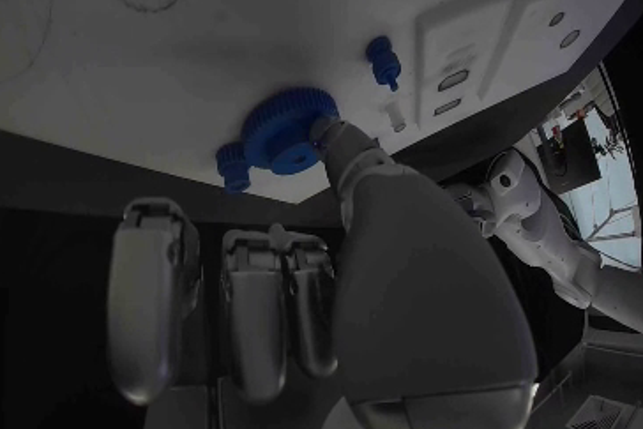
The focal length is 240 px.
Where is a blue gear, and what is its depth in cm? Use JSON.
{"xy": [274, 136], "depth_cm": 12.4}
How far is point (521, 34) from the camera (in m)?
0.113
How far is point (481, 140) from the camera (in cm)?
38.6
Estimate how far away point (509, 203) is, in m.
0.307
